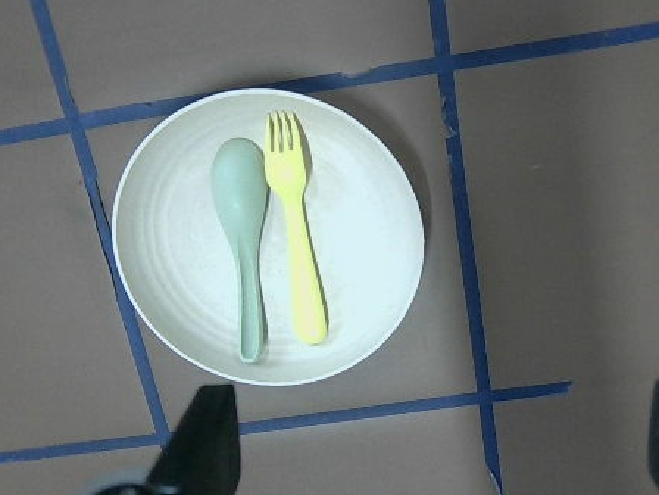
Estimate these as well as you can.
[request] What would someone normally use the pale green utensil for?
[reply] Scooping up food or soup.
[request] Could you estimate how far pixel (372,404) is from the camera (centimeters)? No need to be exact.
[reply] Roughly 51 cm
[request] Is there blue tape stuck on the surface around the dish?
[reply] Yes, strips of blue tape run across the surface.
[request] Next, the distance between the fork @ (296,236) and the plate @ (368,251). [centimeters] No need to be exact.
[reply] Roughly 5 cm
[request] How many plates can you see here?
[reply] Just one plate.
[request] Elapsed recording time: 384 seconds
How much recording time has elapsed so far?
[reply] The elapsed recording time is 384 seconds.
